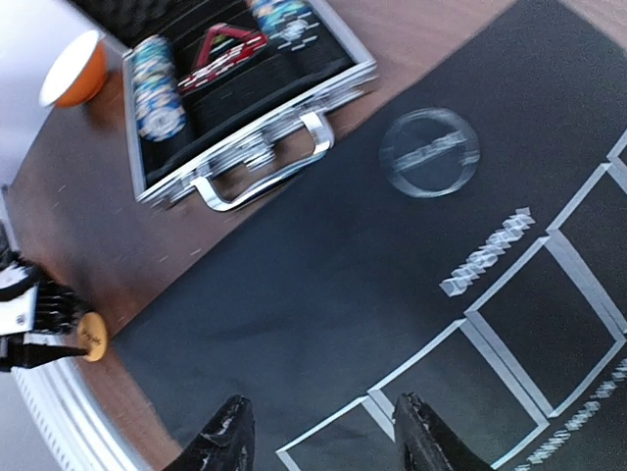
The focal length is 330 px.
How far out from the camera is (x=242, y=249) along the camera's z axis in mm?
228

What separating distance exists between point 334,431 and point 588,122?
278 millimetres

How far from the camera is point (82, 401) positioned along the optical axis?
25.6 centimetres

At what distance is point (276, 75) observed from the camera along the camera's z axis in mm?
263

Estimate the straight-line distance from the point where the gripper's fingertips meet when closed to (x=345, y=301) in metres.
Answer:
0.116

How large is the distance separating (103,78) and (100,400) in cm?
39.9

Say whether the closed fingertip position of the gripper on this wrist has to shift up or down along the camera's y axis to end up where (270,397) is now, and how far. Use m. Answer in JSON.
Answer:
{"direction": "down", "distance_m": 0.056}

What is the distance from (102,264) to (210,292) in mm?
149

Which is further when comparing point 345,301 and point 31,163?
point 31,163

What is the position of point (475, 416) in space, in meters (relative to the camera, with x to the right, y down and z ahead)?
(0.097, 0.113, 0.168)

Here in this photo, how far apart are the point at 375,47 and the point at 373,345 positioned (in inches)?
9.25

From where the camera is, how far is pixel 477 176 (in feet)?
0.653

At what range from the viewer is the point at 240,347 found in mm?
214

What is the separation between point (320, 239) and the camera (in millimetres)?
219

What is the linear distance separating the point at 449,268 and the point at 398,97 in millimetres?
129

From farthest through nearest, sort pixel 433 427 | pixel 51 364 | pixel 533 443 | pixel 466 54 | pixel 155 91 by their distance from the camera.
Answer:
pixel 51 364
pixel 155 91
pixel 466 54
pixel 533 443
pixel 433 427

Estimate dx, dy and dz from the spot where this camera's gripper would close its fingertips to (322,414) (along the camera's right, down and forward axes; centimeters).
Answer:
(0.2, 6.2, 10.1)

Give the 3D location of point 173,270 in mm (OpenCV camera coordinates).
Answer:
(-118, 31, 254)

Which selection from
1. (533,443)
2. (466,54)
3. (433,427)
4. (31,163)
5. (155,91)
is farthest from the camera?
(31,163)

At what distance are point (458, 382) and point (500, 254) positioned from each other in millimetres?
83

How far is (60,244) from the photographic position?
1.028 ft

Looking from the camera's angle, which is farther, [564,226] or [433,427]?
[564,226]

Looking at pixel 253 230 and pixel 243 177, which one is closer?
pixel 253 230

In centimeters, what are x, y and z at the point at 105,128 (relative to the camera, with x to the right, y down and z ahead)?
(-25.8, -12.7, 33.4)

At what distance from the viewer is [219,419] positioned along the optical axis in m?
0.075

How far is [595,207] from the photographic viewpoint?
0.170 metres

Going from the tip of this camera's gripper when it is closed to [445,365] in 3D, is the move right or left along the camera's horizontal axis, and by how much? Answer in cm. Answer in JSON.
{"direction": "right", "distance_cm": 7.6}
